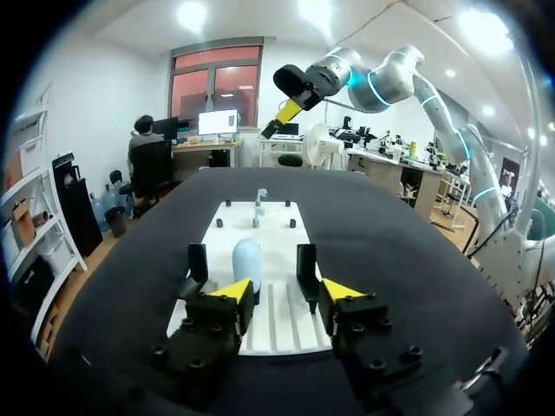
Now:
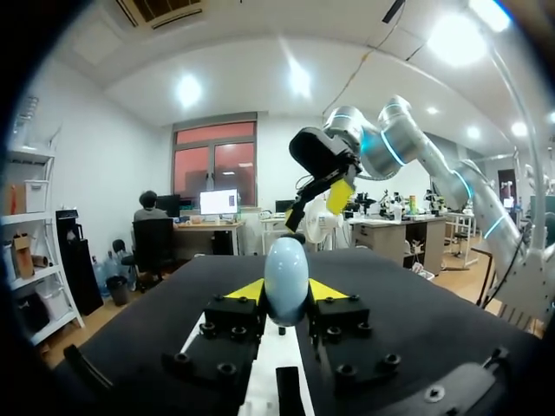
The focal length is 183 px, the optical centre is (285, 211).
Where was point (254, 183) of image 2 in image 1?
[255, 105]
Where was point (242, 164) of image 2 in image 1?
[243, 86]
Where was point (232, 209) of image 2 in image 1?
[231, 128]
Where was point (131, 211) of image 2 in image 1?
[126, 140]
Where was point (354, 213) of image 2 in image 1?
[353, 144]
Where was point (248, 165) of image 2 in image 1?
[249, 87]
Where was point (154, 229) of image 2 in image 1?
[151, 155]
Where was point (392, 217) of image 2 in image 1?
[390, 157]
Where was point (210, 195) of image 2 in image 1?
[209, 116]
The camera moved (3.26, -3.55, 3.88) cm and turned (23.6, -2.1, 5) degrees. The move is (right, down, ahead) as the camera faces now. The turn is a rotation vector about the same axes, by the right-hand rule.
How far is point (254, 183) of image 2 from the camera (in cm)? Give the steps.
Same point in image 1: (255, 105)
Lens distortion: too large to triangulate
Depth ~ 287.5 cm
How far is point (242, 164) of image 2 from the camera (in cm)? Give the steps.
Same point in image 1: (243, 86)
Lens distortion: too large to triangulate
Depth ~ 289.0 cm
